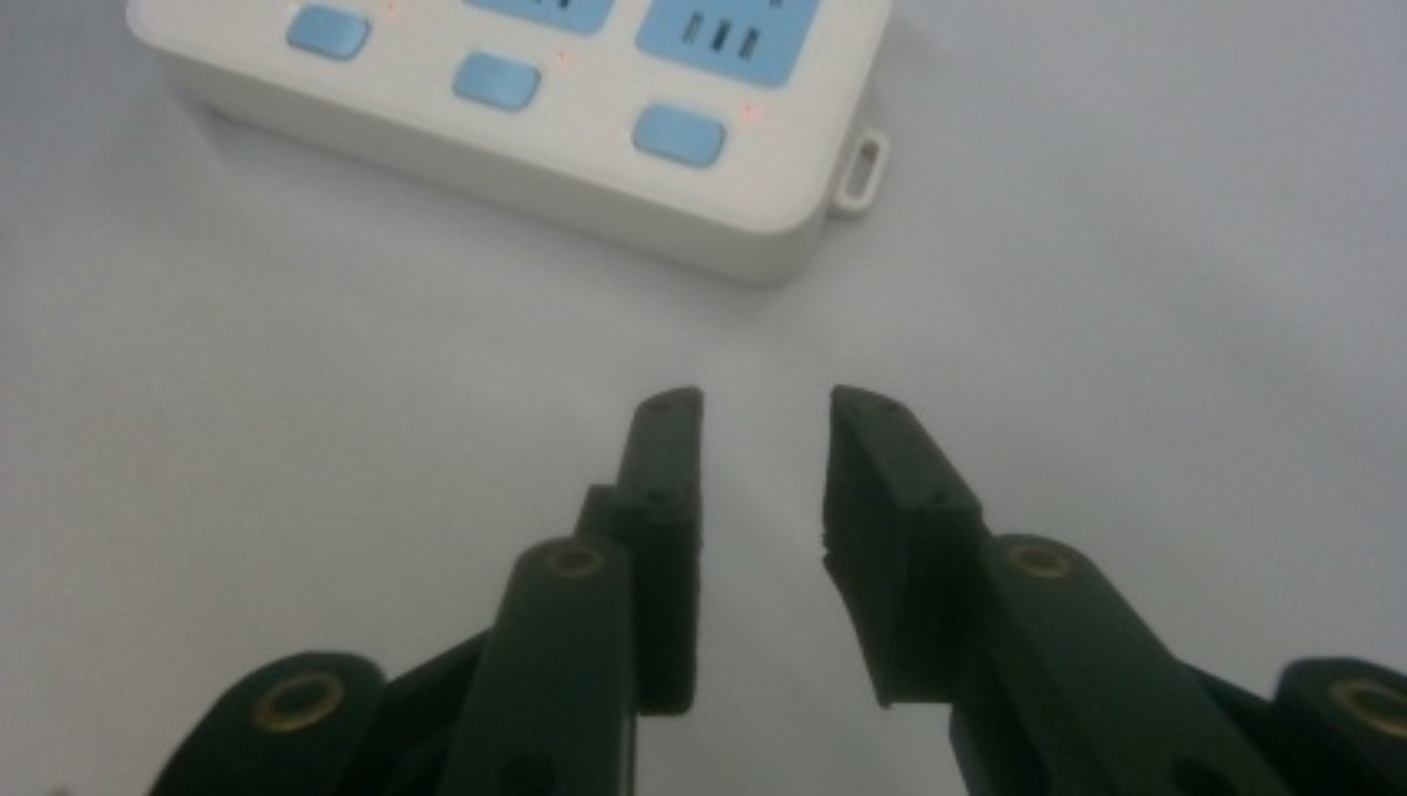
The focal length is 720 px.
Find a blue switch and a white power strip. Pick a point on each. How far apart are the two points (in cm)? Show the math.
Blue switch: pixel (681, 137), depth ≈ 14.9 cm
White power strip: pixel (642, 121), depth ≈ 15.0 cm
Difference across the image ≈ 0.9 cm
Depth difference = 15.0 - 14.9 = 0.1 cm
Straight-line distance = sqrt(difference across the image^2 + depth difference^2) = sqrt(0.9^2 + 0.1^2) = 0.9 cm
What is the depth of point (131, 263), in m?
0.183
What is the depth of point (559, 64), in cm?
15.5
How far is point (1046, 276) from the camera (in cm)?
17.0
